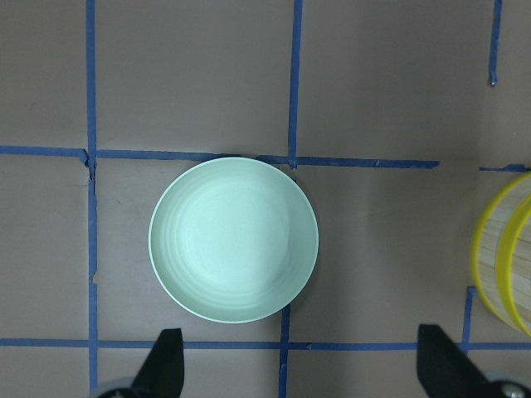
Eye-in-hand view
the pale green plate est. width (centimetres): 20.1
